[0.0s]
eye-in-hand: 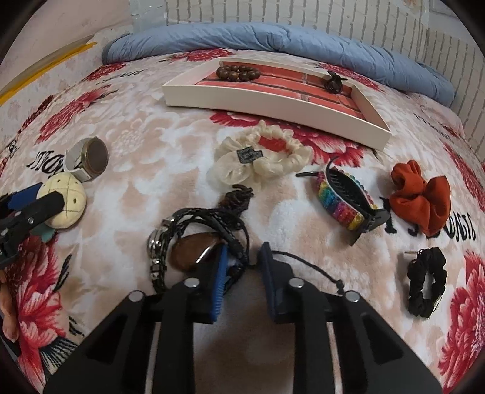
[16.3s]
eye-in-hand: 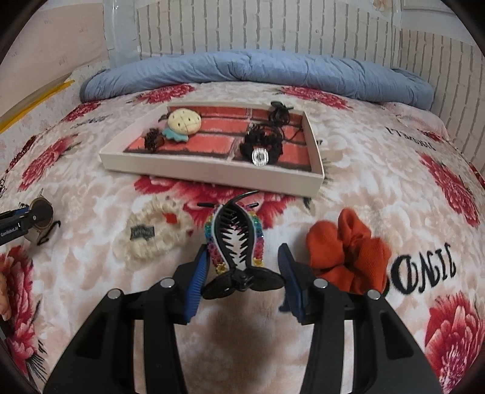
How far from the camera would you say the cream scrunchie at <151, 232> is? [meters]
0.164 m.
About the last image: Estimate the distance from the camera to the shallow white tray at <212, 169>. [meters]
0.211 m.
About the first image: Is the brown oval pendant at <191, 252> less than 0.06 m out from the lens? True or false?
False.
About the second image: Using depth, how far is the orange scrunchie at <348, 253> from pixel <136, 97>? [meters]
0.862 m.
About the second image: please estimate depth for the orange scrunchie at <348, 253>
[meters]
0.127 m.
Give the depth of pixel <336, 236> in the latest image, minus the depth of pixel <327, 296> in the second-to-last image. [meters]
0.071 m.
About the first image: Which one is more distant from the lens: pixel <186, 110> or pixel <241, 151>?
Pixel <186, 110>.
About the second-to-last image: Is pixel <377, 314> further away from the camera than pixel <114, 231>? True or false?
False.
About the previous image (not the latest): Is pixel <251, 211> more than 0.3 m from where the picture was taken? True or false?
False.
